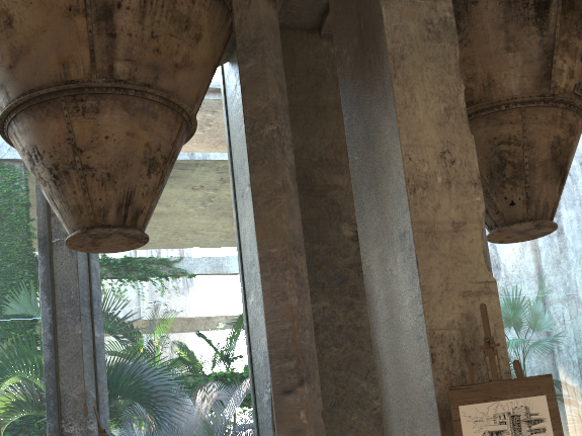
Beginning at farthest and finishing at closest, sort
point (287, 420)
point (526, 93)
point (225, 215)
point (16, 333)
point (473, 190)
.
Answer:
point (225, 215)
point (16, 333)
point (526, 93)
point (287, 420)
point (473, 190)

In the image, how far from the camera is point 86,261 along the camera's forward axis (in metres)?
11.5

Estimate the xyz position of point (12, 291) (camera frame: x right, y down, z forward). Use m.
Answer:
(-13.83, 3.71, 44.53)

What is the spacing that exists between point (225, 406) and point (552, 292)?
73.8ft

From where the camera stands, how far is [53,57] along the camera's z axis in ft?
27.9

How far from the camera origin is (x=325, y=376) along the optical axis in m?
9.87

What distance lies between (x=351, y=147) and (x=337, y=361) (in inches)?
122

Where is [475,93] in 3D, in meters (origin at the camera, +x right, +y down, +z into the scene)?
(2.03, -1.36, 9.94)

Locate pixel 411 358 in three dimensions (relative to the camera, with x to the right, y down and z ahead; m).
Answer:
(0.90, 1.05, 6.56)

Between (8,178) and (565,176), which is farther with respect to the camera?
(8,178)

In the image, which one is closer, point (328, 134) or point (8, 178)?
point (328, 134)

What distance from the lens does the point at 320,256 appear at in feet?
33.2

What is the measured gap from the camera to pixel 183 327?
5176cm

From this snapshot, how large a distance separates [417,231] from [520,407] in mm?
1517

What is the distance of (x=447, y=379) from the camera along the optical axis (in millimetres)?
6215

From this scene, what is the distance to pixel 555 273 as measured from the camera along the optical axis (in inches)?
2153

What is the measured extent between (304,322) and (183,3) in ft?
11.1

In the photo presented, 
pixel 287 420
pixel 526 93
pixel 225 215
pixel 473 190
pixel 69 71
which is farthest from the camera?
pixel 225 215

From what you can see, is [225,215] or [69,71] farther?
[225,215]

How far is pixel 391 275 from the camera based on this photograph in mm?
6929

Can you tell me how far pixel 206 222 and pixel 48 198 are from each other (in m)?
42.9

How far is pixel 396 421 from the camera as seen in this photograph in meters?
6.84

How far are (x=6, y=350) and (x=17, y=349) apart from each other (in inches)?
19.4
